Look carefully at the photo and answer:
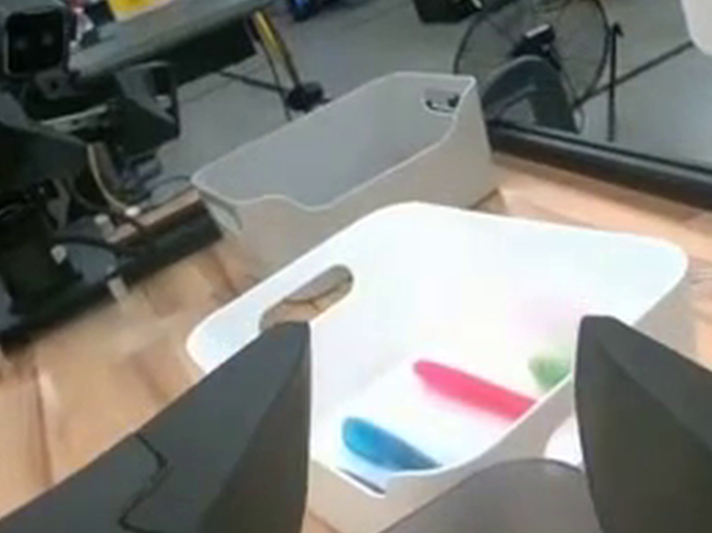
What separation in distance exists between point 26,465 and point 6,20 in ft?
0.90

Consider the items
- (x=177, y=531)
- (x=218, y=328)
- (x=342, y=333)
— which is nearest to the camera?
(x=177, y=531)

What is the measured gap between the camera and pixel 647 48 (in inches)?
143.86

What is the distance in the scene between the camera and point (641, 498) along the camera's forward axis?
0.288 ft

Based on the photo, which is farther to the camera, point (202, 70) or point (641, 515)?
point (202, 70)

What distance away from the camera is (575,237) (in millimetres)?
364

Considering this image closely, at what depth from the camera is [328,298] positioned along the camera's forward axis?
0.49m

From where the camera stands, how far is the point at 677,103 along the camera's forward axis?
299.5 centimetres

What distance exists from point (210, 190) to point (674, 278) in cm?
37.3

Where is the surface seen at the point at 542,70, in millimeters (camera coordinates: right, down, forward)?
(160, -169, 750)

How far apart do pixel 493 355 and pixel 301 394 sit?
37.1 centimetres

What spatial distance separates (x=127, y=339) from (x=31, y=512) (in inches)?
23.90

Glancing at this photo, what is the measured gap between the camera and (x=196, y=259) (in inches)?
29.60

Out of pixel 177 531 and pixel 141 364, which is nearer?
pixel 177 531

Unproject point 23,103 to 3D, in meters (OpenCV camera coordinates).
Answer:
(-0.213, -0.105, 0.566)

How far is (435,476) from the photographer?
0.29 meters

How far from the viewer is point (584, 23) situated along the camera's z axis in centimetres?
285.8

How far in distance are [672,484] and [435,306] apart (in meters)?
0.40

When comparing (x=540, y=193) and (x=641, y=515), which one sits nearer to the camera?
(x=641, y=515)

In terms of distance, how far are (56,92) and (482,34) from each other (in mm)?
2384

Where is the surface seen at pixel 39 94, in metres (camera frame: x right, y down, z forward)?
(-0.205, -0.112, 0.572)

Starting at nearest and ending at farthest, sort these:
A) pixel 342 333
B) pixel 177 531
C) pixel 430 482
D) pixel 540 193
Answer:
pixel 177 531
pixel 430 482
pixel 342 333
pixel 540 193

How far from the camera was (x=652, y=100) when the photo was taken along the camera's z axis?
310.4 cm
